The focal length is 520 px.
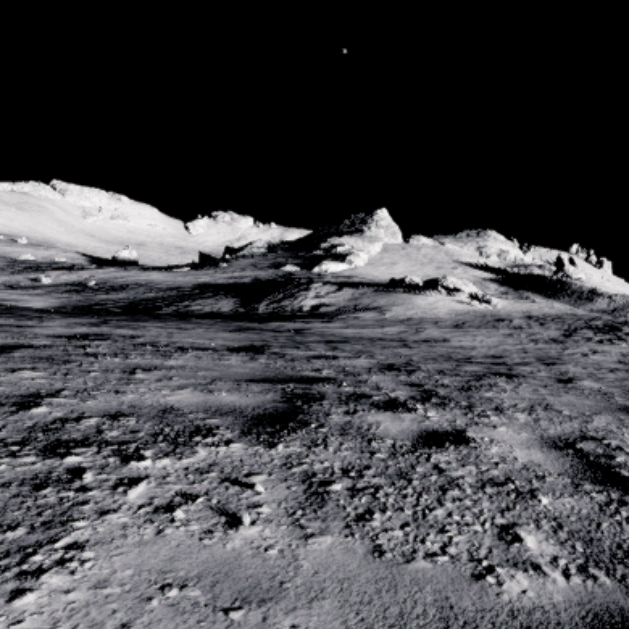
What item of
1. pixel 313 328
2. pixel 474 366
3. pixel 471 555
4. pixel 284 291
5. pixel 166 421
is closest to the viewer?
pixel 471 555

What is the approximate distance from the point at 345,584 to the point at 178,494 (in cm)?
84

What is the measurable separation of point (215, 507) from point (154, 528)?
0.92 feet

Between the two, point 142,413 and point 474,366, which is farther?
point 474,366

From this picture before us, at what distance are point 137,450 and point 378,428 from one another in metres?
1.68

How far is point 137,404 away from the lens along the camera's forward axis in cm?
346

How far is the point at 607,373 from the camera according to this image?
1118 centimetres

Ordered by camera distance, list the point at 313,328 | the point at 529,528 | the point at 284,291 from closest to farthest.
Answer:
the point at 529,528 < the point at 313,328 < the point at 284,291

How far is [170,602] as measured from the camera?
1433mm

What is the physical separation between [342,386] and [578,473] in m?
2.43

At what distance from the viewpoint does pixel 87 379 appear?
4002 millimetres

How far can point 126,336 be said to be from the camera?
23.8 ft

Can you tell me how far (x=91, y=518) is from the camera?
6.05 feet

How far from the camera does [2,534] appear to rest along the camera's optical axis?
66.0 inches

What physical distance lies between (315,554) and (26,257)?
76485 millimetres

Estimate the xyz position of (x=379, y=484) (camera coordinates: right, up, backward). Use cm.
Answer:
(33, -84, -252)

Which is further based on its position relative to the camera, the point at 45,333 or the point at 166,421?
the point at 45,333

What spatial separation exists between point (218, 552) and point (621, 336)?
2629 cm

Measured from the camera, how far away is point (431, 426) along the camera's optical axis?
3.86 m

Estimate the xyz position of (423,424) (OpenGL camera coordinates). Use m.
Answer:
(0.83, -0.85, -3.88)

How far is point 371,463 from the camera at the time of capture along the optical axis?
9.25ft

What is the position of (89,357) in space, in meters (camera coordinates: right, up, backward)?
(-2.14, -0.42, -5.05)

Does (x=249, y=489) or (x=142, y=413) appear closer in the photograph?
(x=249, y=489)
